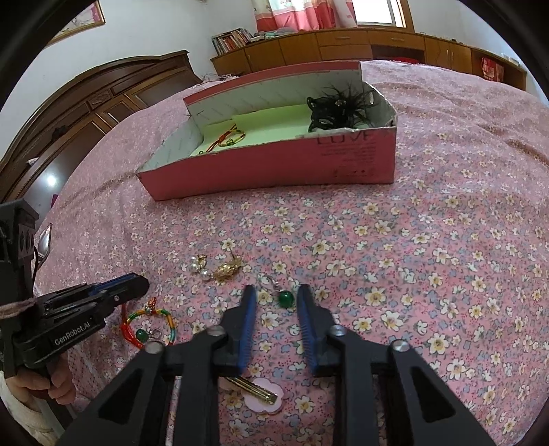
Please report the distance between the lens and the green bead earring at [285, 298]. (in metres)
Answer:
0.112
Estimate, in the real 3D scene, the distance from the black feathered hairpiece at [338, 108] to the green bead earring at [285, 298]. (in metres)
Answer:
0.202
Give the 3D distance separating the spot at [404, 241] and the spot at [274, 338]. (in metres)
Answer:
0.096
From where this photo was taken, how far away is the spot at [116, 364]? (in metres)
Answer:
0.112
